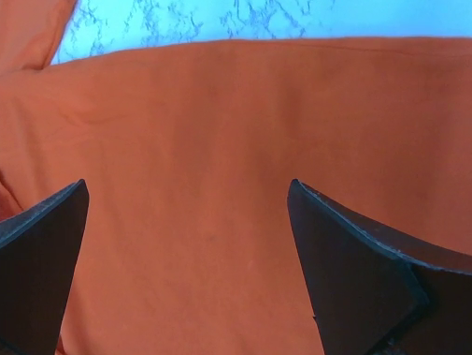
how far forward must the claw go to be level with the orange cloth at column 250, row 131
a) 26.6 centimeters
b) 6.5 centimeters
c) 3.2 centimeters
d) 13.2 centimeters
b)
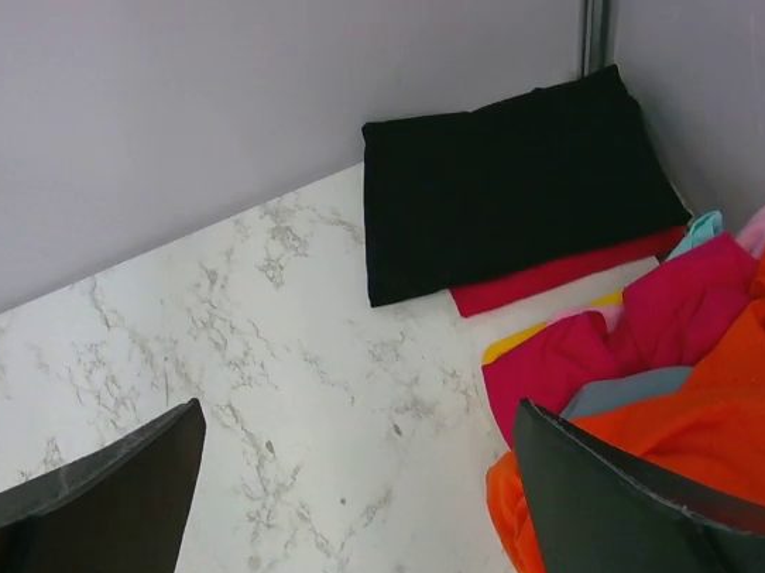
how far forward must the claw go to be level with the crimson-pink shirt at column 620, row 346
a) 37.4 centimeters
b) 17.4 centimeters
c) 8.1 centimeters
d) 80.3 centimeters
b)
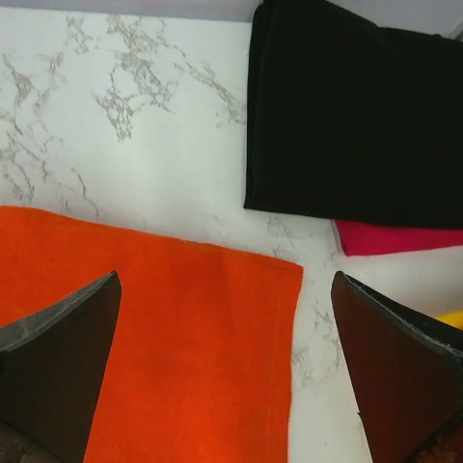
how far forward must the claw go to be level with the red shirt at column 424, row 238
a) 27.8 centimeters
b) 13.1 centimeters
c) 6.2 centimeters
b)
